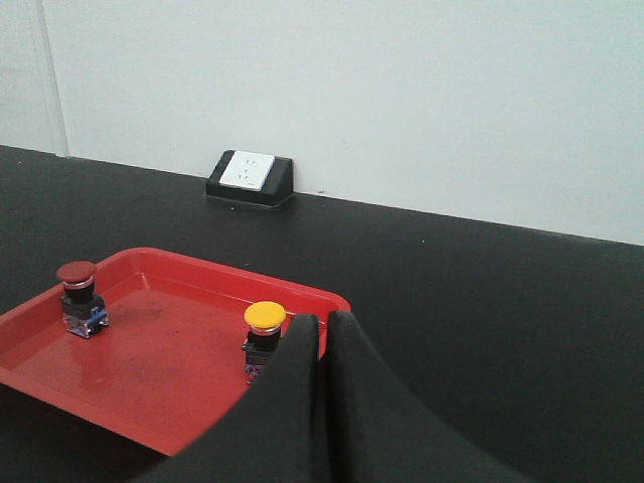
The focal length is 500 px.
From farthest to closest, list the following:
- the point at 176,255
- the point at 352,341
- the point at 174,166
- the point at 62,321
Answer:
the point at 174,166 → the point at 176,255 → the point at 62,321 → the point at 352,341

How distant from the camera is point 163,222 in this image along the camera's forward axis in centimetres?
84.0

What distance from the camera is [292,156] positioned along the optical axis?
97.0 centimetres

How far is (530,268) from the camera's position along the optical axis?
72.8 centimetres

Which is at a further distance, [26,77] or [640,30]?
[26,77]

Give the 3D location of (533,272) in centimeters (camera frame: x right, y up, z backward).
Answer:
(30.5, -6.6, -71.9)

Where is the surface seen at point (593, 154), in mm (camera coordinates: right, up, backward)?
(424, 112, -785)

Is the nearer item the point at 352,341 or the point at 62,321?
the point at 352,341

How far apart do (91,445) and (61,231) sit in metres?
0.47

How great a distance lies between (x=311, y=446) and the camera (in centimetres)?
7.2

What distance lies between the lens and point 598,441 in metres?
0.44

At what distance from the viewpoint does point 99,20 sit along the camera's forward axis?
3.302ft

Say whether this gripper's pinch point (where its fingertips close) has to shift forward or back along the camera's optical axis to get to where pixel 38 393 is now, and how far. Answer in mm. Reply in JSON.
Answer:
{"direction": "forward", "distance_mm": 307}

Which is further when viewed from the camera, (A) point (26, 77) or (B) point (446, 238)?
(A) point (26, 77)

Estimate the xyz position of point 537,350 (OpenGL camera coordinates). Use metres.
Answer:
(0.238, -0.137, -0.553)

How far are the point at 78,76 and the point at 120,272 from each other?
628 millimetres

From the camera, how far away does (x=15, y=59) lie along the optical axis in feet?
3.70

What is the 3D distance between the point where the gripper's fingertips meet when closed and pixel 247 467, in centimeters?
6.0

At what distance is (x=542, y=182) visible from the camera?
0.83 meters

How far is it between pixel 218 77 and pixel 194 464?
0.97 metres

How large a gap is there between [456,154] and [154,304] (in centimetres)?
54.6

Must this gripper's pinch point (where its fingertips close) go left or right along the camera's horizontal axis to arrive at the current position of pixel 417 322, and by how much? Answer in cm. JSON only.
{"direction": "right", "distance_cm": 11.4}

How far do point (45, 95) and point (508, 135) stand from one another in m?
0.98

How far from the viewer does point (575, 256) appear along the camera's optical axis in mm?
769

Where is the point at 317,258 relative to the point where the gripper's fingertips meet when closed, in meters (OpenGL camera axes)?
(-0.005, -0.017, -0.619)

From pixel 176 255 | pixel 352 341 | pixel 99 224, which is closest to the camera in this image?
pixel 352 341

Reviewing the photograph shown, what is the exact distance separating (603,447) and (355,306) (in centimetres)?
28.8
